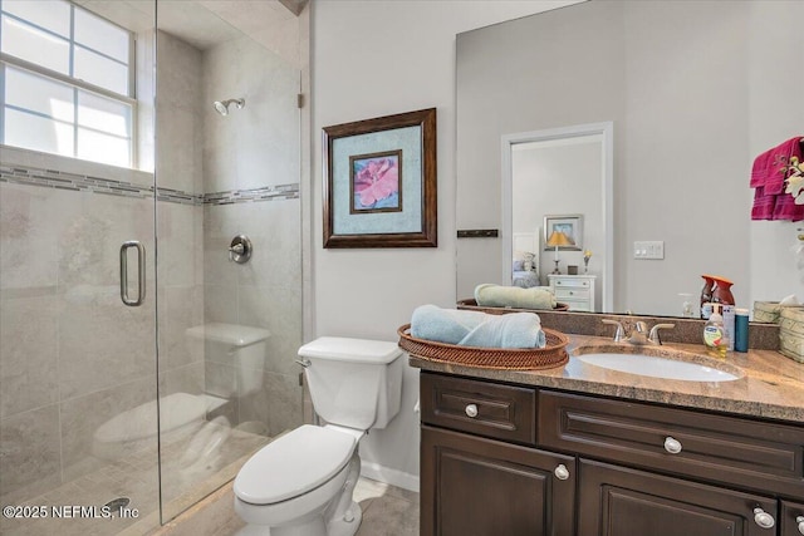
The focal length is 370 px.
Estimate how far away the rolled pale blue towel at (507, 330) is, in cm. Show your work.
Edges: (459, 342), (545, 342)
Physical span ≈ 25.9 cm
Span in pixels = 545 − 459 = 86 px
Distance = focal length × physical span ÷ span in pixels = 370 × 25.9 ÷ 86 = 111.4 cm
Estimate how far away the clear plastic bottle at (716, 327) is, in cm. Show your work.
Edges: (712, 304), (720, 356)
Physical span ≈ 17.1 cm
Span in pixels = √((720 − 712)² + (356 − 304)²) = 53 px
Distance = focal length × physical span ÷ span in pixels = 370 × 17.1 ÷ 53 = 119.4 cm
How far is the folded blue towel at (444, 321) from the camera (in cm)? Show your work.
Edges: (413, 310), (484, 321)
Physical span ≈ 23.1 cm
Span in pixels = √((484 − 413)² + (321 − 310)²) = 72 px
Distance = focal length × physical span ÷ span in pixels = 370 × 23.1 ÷ 72 = 118.7 cm
